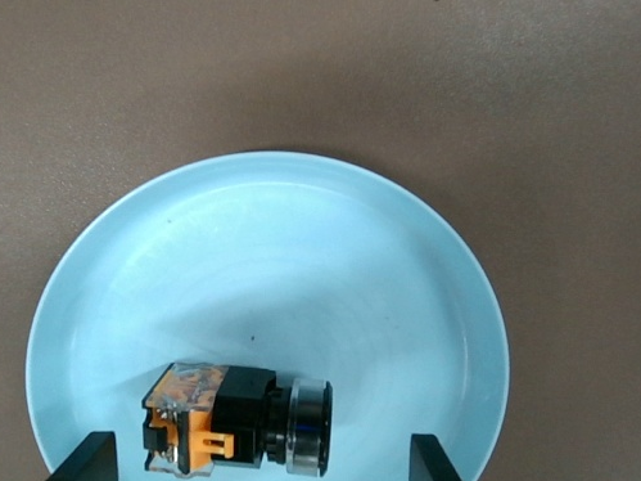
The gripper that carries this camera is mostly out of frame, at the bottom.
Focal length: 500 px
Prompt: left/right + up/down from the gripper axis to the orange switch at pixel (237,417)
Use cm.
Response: The move is 1.0 cm left and 1.2 cm up.

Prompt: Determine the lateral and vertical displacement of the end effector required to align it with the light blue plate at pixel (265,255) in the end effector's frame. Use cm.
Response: The alignment correction needed for the light blue plate at pixel (265,255) in the gripper frame is 0.1 cm left and 6.6 cm up.

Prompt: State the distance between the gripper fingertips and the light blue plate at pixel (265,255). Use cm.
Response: roughly 7.4 cm

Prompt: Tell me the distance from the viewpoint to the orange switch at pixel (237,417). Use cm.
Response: I'd say 17.2 cm.

